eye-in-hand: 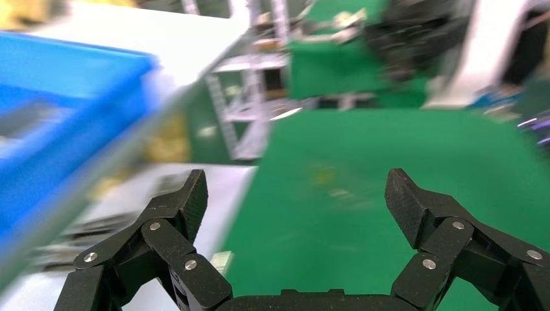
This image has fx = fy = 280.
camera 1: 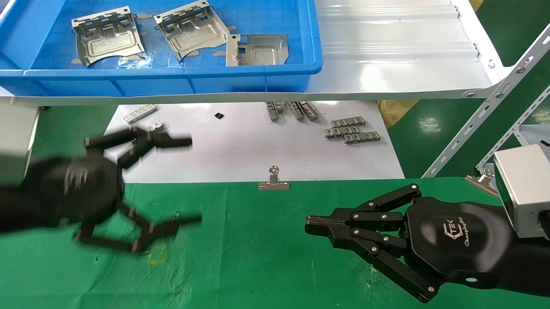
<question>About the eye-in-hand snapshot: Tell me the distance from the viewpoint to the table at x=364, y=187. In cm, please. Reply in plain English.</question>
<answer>Its depth is about 59.7 centimetres.</answer>
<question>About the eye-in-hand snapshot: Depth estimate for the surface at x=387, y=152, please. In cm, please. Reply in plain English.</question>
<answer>It's 67.7 centimetres away.</answer>
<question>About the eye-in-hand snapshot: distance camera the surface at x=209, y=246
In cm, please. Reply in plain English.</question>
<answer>Its depth is about 65.5 centimetres.</answer>
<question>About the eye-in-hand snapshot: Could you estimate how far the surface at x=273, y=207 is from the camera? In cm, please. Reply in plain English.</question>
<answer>Maybe 58.6 centimetres.</answer>
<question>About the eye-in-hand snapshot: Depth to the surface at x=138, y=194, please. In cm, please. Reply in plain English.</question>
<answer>83.8 centimetres.</answer>
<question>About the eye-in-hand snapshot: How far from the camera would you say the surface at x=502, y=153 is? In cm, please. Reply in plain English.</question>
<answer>Somewhere near 61.9 centimetres.</answer>
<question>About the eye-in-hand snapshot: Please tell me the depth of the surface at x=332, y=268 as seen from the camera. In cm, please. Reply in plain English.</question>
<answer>Estimated at 46.1 centimetres.</answer>
